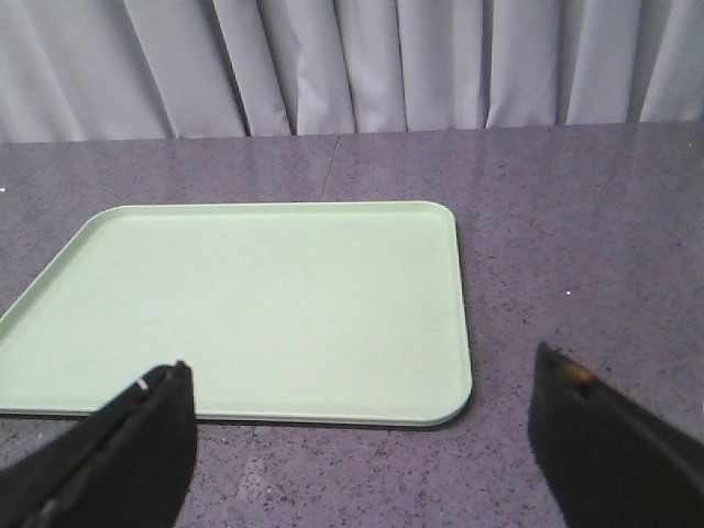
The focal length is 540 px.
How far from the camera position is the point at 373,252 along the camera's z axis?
0.50 metres

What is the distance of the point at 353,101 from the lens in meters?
0.73

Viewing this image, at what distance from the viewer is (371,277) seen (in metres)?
0.47

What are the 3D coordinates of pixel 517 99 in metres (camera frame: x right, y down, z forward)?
(0.218, -0.195, 0.701)

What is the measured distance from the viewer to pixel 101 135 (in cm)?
78.9

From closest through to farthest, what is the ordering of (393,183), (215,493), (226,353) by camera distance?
(215,493)
(226,353)
(393,183)

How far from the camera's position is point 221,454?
34.2 cm

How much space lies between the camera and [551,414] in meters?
0.10

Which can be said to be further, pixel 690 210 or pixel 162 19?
pixel 162 19

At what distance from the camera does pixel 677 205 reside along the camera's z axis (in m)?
0.53

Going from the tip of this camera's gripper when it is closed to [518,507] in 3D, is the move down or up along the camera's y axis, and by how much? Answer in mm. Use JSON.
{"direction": "down", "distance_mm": 109}

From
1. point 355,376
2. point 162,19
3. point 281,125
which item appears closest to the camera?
point 355,376

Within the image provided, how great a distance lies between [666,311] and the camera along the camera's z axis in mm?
412

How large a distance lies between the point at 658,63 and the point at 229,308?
0.57 meters

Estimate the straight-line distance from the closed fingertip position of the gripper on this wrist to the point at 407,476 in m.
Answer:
0.23

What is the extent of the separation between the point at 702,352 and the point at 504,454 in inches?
6.62

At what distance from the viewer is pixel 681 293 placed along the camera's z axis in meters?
0.43

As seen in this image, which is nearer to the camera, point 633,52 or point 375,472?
point 375,472

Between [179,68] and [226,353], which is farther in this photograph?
[179,68]

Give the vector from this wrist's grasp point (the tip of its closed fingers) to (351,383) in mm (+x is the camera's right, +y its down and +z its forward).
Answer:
(-1, 59, 259)

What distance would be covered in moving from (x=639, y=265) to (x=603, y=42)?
1.062ft

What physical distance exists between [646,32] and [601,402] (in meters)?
0.69

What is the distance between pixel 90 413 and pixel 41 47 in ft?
1.85

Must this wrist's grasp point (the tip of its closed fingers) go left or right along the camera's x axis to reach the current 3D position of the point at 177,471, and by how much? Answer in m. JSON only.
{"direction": "left", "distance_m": 0.036}

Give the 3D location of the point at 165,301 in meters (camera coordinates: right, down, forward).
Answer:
(-0.155, 0.043, 0.460)

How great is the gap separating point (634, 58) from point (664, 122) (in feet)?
0.29

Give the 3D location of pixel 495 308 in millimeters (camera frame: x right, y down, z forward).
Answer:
(116, 45, 429)
